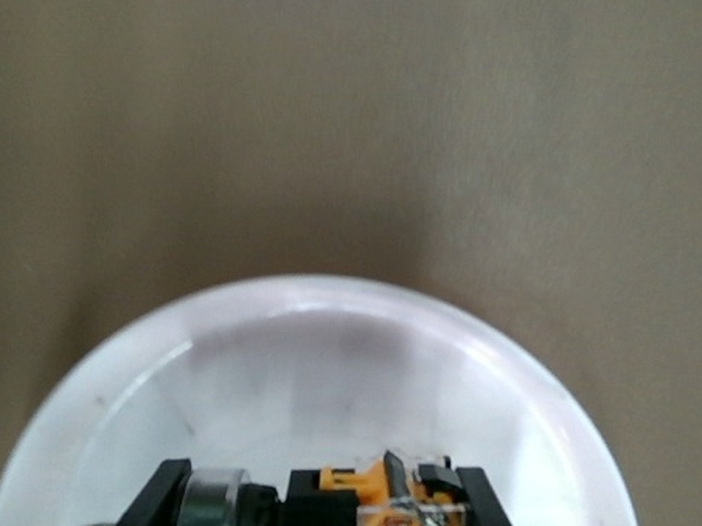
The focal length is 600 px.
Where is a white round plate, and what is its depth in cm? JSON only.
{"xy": [269, 377], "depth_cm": 17.8}
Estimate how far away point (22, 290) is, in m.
0.179
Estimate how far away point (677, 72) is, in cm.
17.1
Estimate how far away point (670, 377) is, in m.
0.180
